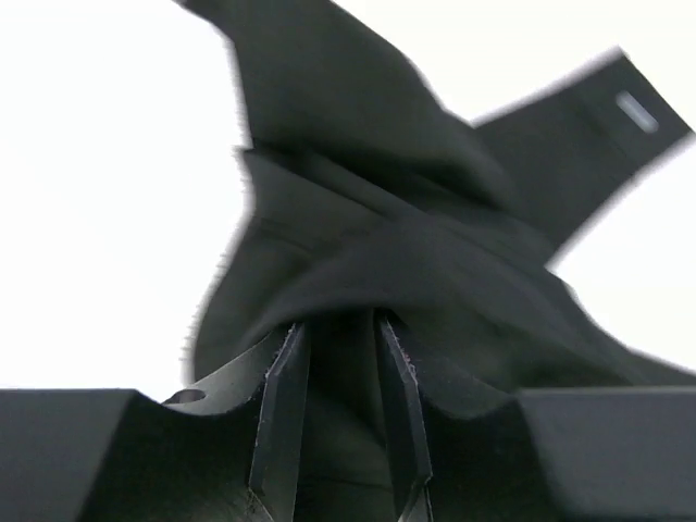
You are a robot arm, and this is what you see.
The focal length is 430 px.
Operator: What distance separates the point at (x=29, y=264) from the camera? Measure in cm. A rough figure will do. Just the number.
Robot: 31
Operator: What distance separates the point at (x=612, y=278) from the camera? Measure in cm. A rough figure will do. Just the number.
Robot: 33
Operator: What distance separates the point at (x=662, y=489) from the camera? Measure in cm. A rough figure will do. Just the number.
Robot: 3
Operator: What distance separates the point at (x=69, y=76) from the camera? Measure in cm. A rough figure will do. Just the number.
Robot: 31
Operator: What distance separates the point at (x=552, y=52) from the camera? Measure in cm. A rough figure will do. Just the number.
Robot: 35
Operator: What distance separates the point at (x=189, y=20) from the camera? Measure in cm. A rough figure will do. Just the number.
Robot: 35
Operator: how far away is the point at (x=189, y=20) from the point at (x=552, y=52)
Measure in cm. A rough figure will do. Just the number.
Robot: 31
Operator: What's the camera's distance to the point at (x=50, y=221)? Measure in cm. A rough figure will do. Just the number.
Robot: 32
